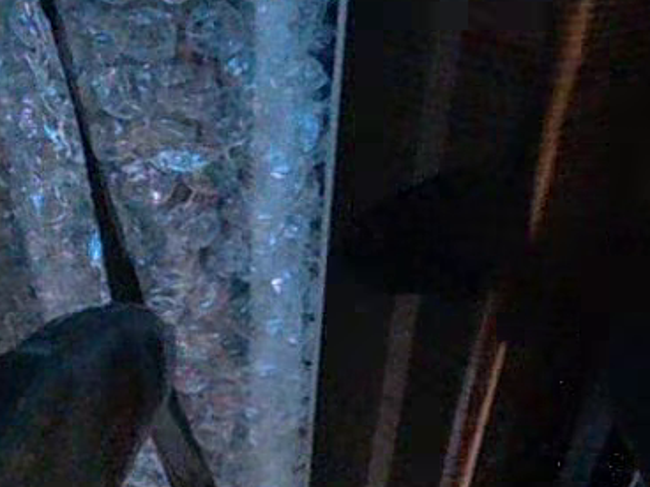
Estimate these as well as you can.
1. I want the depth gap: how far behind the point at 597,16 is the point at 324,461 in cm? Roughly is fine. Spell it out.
five centimetres
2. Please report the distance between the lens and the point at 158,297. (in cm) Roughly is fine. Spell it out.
twelve centimetres
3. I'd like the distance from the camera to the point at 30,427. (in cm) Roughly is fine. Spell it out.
six centimetres
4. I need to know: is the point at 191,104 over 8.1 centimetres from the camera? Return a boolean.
true
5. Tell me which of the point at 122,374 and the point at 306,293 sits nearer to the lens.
the point at 122,374
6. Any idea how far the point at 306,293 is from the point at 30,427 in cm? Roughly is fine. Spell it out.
seven centimetres
